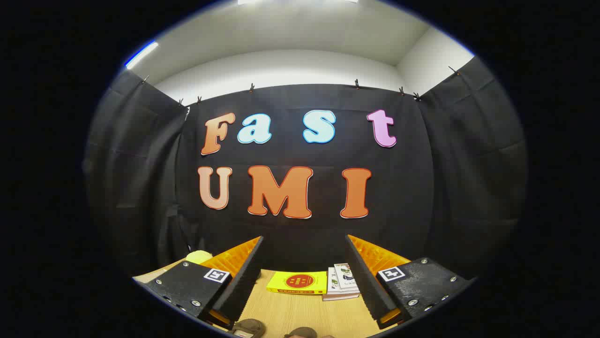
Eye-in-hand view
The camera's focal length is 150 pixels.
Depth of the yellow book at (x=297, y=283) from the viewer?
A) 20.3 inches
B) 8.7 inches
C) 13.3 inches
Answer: A
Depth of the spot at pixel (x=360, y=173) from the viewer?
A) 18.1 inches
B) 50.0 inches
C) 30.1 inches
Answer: C
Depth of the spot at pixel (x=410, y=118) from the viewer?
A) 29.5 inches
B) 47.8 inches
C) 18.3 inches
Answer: A
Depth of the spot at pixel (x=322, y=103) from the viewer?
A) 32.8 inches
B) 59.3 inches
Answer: A
